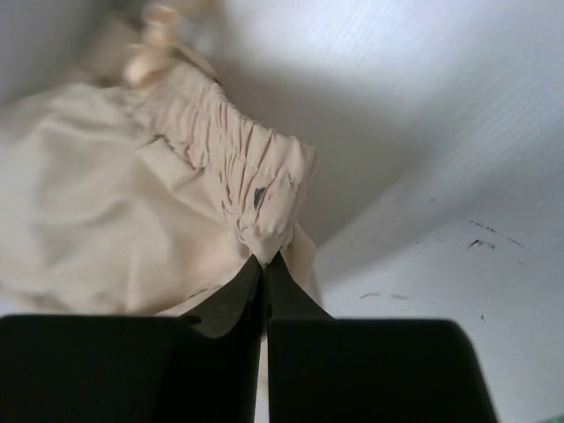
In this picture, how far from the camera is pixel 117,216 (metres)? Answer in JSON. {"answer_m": 0.250}
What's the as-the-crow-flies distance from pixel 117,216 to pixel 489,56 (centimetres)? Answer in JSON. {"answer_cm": 25.4}
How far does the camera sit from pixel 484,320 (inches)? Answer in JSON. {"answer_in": 9.1}
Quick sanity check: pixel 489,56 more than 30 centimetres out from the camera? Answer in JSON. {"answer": false}
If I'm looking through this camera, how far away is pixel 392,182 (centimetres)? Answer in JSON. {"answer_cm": 22.6}
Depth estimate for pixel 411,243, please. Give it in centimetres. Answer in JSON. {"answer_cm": 23.5}
